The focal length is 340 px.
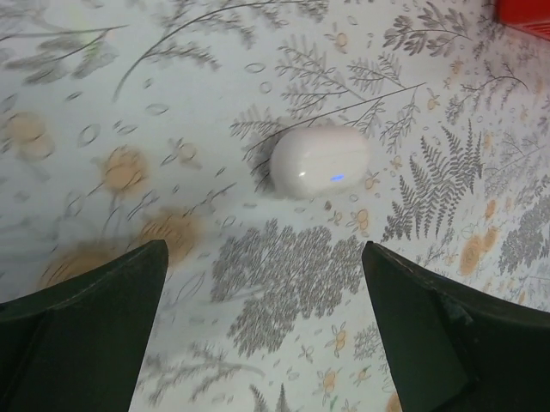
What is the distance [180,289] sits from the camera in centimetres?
17.5

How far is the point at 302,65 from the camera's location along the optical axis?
188mm

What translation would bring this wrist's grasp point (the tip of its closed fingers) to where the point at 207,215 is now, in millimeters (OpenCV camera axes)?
(-30, -14, 25)

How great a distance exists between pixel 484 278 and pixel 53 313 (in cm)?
44.6

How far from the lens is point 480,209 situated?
13.80 inches

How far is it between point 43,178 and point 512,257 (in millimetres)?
509

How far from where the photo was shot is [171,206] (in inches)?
6.40

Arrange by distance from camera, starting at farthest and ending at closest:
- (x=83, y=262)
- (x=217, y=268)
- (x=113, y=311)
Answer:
1. (x=217, y=268)
2. (x=83, y=262)
3. (x=113, y=311)

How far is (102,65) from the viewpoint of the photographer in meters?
0.134

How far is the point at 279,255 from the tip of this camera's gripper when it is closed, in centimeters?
6.0

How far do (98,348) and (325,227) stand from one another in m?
0.160

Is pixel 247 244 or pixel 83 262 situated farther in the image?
pixel 247 244

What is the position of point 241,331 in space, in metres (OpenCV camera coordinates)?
(-0.016, 0.074, 0.204)

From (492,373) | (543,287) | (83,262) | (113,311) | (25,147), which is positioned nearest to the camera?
(492,373)

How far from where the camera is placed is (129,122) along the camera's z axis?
0.473 feet

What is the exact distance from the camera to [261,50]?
17.2 centimetres

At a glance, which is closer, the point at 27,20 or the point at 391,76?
the point at 27,20

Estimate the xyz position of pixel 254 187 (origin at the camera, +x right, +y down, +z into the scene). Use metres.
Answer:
(-0.007, -0.012, 0.187)

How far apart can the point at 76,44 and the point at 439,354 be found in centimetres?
16.1

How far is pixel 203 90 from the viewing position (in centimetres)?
15.9

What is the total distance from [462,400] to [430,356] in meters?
0.016

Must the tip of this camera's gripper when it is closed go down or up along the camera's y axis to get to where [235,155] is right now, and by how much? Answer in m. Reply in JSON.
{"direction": "up", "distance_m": 0.046}

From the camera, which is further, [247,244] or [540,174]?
[540,174]

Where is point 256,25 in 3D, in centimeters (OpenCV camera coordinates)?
(-0.6, -9.2, 16.8)

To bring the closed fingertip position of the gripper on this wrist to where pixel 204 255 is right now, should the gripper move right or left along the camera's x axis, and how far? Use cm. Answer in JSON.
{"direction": "left", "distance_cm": 3.2}

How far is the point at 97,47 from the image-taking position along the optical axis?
0.132 meters

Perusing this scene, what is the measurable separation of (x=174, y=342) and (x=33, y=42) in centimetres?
14.8
